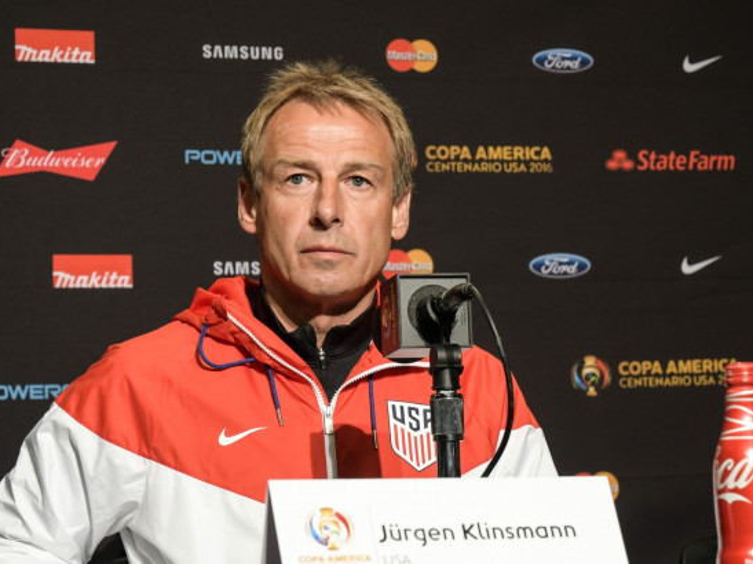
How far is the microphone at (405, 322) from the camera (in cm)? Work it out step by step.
Edges: (380, 317), (471, 318)
Real size across the line of sight ≈ 8.2 cm
Size in pixels = √((471 - 380)² + (318 - 317)²) = 91 px
Focal length ≈ 3470 px
Distance = focal length · real size / size in pixels = 3470 · 8.2 / 91 = 312.7 cm
